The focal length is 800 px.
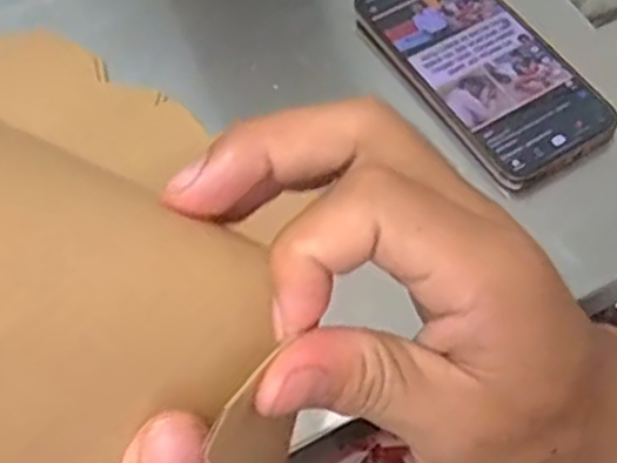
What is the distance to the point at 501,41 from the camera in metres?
0.45

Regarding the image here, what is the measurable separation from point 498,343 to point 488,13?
0.31 metres

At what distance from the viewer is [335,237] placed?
0.654 feet

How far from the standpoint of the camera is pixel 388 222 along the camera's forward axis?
19.9 cm

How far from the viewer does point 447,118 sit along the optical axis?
43.7cm

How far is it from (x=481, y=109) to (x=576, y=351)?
23.8cm

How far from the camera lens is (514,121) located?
1.395ft

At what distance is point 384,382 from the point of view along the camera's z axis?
0.21 m

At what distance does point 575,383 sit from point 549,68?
270 mm

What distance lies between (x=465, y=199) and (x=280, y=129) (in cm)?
5.4

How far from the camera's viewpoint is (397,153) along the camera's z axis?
0.22 metres

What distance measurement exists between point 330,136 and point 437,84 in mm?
244

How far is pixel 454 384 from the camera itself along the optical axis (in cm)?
21.6

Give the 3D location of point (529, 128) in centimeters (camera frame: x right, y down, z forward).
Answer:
(12.0, -5.6, 42.2)

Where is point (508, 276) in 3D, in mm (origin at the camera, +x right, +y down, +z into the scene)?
(52, 12, 205)

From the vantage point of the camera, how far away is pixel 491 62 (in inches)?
17.55

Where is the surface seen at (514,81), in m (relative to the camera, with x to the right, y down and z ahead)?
(0.116, -0.085, 0.438)
